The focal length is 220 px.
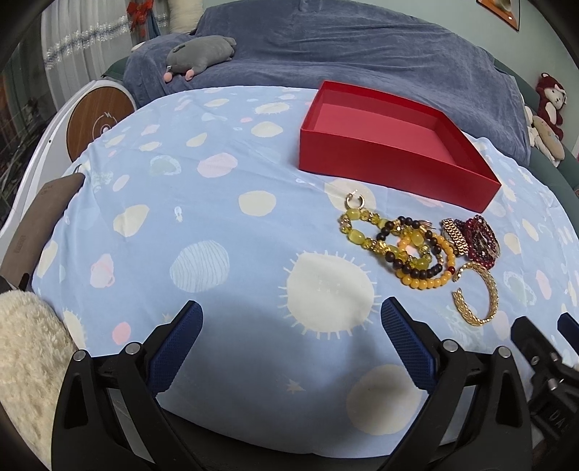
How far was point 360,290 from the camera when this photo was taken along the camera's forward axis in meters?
0.148

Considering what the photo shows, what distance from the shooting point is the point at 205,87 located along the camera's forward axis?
0.803 meters

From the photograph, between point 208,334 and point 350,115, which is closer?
point 208,334

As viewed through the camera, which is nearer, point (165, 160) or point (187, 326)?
point (187, 326)

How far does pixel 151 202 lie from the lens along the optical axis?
0.652 feet

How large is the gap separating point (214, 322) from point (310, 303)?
0.065 meters

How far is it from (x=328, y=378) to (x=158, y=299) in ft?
0.418

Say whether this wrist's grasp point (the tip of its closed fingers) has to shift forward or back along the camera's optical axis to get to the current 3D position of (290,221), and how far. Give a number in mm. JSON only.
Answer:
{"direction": "forward", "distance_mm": 55}

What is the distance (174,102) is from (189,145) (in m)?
0.282

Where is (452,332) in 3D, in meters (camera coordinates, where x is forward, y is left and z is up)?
(0.123, -0.123, -0.073)

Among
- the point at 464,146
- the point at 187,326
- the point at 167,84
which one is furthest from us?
the point at 167,84

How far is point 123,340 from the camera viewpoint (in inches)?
4.48

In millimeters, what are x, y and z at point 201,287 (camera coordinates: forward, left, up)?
(146, 63, -37)

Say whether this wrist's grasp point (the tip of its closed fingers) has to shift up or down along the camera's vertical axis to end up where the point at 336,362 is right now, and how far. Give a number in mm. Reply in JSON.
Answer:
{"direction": "down", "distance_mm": 42}

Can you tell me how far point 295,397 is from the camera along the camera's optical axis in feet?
0.340

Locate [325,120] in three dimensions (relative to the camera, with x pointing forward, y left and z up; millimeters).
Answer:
(317, -57, 183)

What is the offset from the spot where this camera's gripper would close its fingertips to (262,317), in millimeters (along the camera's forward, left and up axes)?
(5, 17, -18)

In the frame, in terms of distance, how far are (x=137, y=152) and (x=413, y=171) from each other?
376mm

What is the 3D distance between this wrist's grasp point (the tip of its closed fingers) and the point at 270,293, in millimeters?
20

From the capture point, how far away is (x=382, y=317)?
0.111 m

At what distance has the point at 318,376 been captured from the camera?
0.367ft

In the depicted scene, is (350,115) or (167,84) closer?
(350,115)

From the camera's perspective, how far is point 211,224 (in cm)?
18.2

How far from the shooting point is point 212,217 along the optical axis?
18.7 centimetres

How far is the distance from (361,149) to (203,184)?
6.34 inches

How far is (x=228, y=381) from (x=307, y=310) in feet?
0.225

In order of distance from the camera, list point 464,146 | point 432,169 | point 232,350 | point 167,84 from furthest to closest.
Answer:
point 167,84
point 464,146
point 432,169
point 232,350
